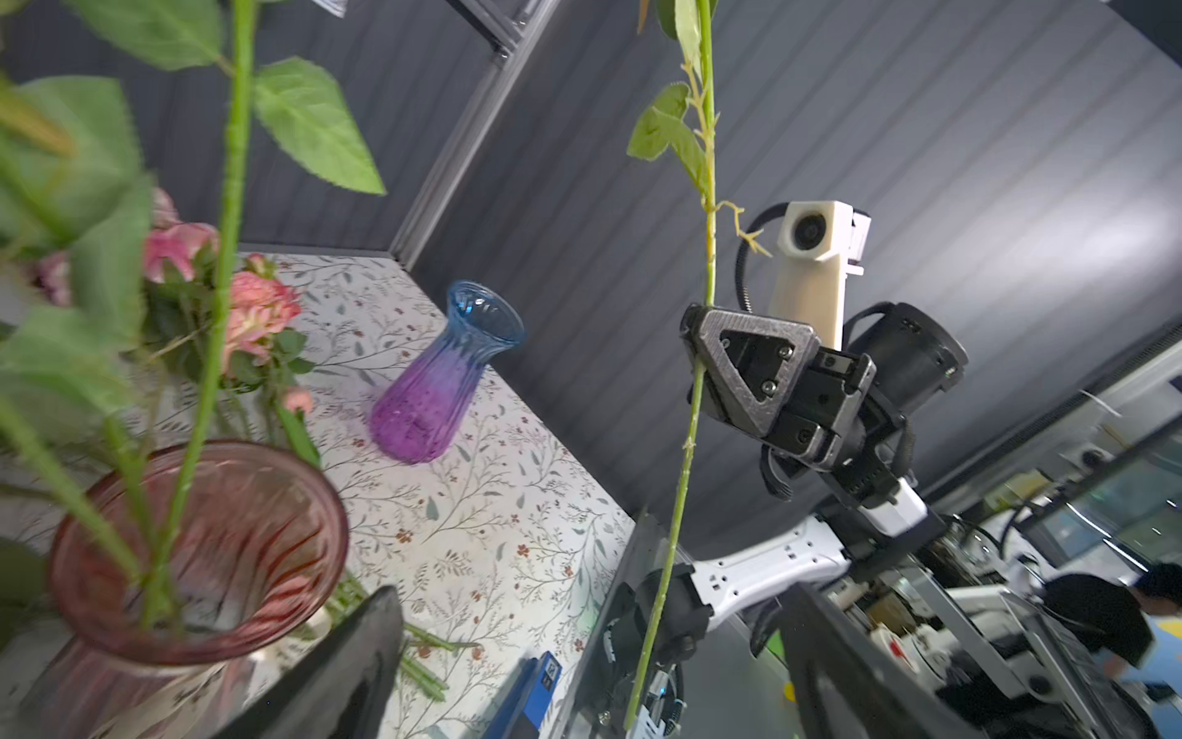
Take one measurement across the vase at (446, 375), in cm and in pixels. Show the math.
Actual span ≈ 22.9 cm
Opposite edges: (395, 457), (497, 295)
Span in the image = √((497 - 395)² + (457 - 295)²) = 191 px
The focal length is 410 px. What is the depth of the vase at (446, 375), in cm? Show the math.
Depth = focal length × actual span / span in the image = 410 × 22.9 / 191 = 49.2 cm
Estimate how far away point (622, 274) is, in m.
0.774
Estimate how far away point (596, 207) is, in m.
0.766
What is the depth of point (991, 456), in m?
0.625
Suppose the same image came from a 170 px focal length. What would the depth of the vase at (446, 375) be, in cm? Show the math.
Depth = focal length × actual span / span in the image = 170 × 22.9 / 191 = 20.4 cm
